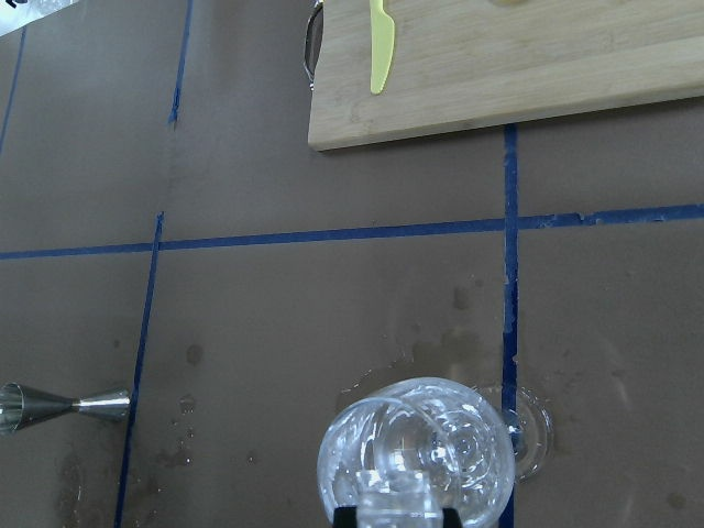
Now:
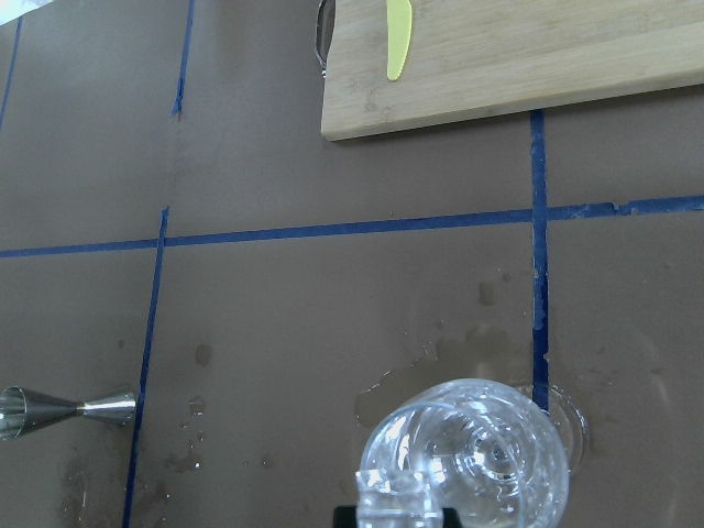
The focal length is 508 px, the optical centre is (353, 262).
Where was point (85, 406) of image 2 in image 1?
[80, 403]
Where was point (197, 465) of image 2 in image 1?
[187, 461]
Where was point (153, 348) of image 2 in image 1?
[147, 348]
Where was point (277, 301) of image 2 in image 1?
[265, 304]
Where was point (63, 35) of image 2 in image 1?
[65, 44]
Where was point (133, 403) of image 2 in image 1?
[127, 400]
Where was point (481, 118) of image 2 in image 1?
[458, 131]
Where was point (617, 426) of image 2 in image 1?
[579, 425]
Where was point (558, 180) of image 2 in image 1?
[528, 192]
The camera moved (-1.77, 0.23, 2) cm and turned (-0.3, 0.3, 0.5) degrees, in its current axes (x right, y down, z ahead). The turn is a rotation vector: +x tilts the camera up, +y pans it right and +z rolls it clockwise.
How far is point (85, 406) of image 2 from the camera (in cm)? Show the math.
Match in image 1: (80, 403)
Lens distortion: small
Without the rotation = (80, 403) rotated by (0.3, -0.3, -0.5) degrees = (78, 403)
Disparity in x = 78 - 85 = -7 px, too small to triangulate
Depth by eye ≈ 50.2 cm
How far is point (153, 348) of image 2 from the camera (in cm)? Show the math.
Match in image 1: (147, 348)
Lens distortion: small
Without the rotation = (147, 348) rotated by (0.3, -0.3, -0.5) degrees = (145, 347)
Disparity in x = 145 - 153 = -8 px, too small to triangulate
Depth by eye ≈ 54.2 cm
